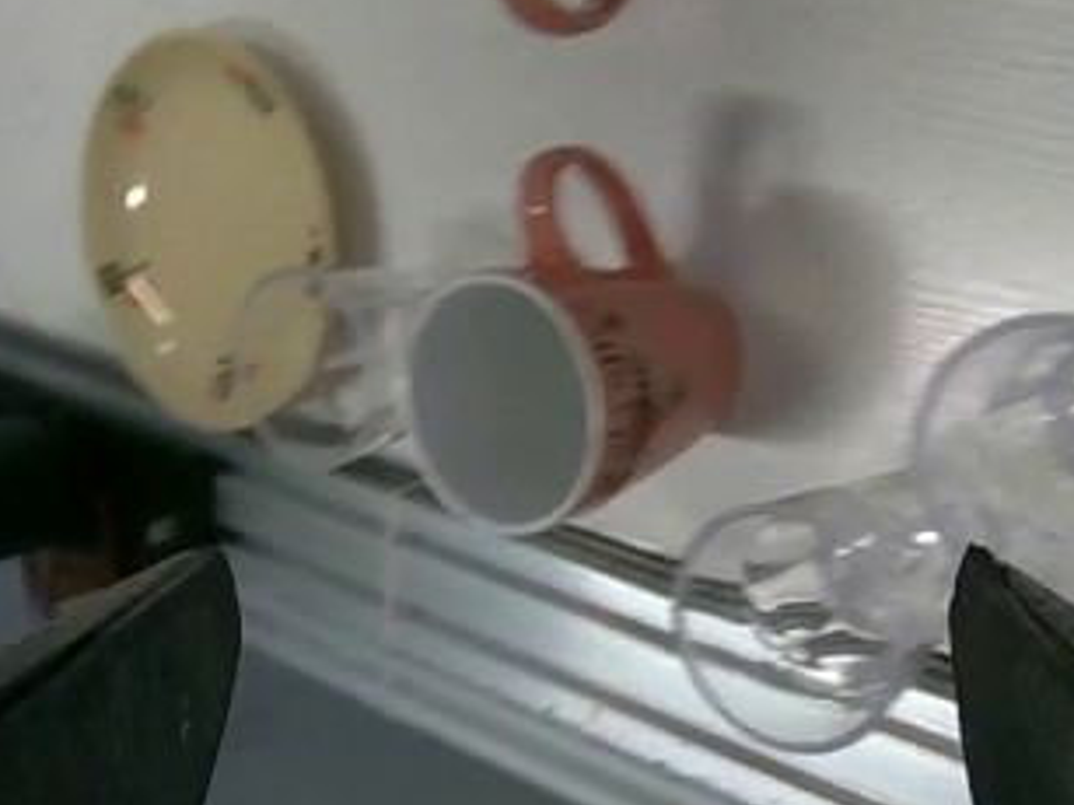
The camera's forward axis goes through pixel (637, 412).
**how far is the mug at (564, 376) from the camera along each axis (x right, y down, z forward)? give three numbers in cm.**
-1.9, -1.0, 36.6

